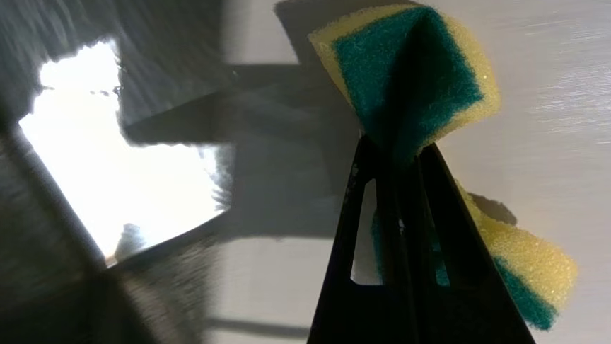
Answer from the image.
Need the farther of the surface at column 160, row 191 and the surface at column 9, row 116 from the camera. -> surface at column 160, row 191
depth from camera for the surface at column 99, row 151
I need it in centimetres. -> 37.0
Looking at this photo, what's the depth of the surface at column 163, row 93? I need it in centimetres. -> 37.5
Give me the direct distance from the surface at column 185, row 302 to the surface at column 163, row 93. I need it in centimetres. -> 16.1
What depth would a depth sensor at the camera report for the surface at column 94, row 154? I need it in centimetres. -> 36.9
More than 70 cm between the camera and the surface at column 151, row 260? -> no
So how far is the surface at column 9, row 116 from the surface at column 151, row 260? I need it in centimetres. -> 14.7
